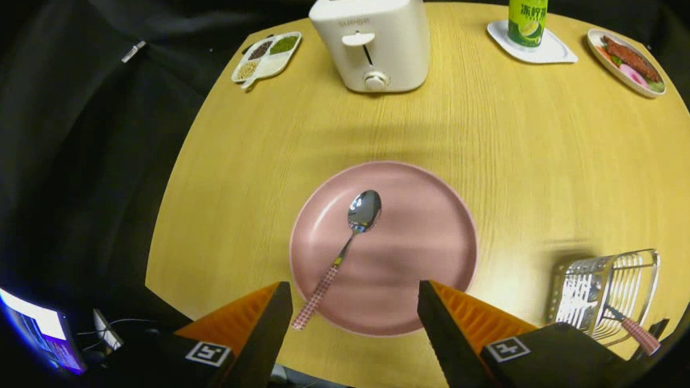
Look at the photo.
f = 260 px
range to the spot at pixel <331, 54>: 0.30 metres
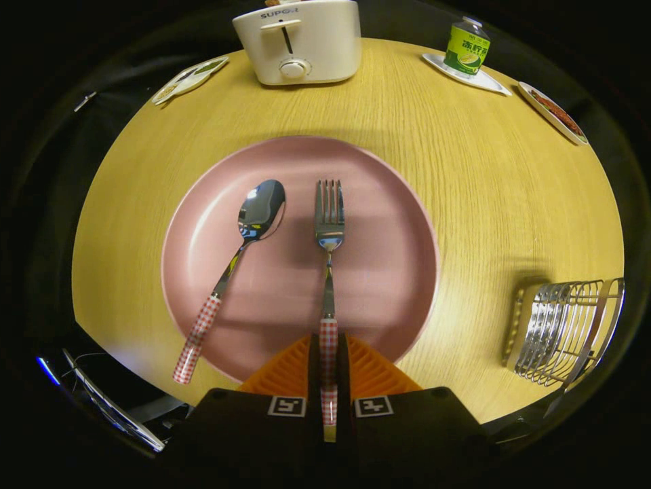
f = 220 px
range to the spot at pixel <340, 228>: 0.16 metres
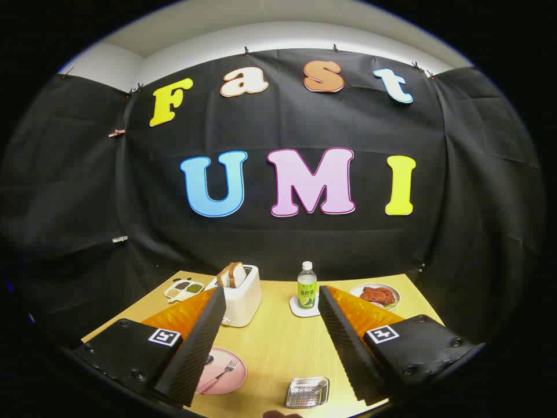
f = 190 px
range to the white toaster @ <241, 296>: 0.46 metres
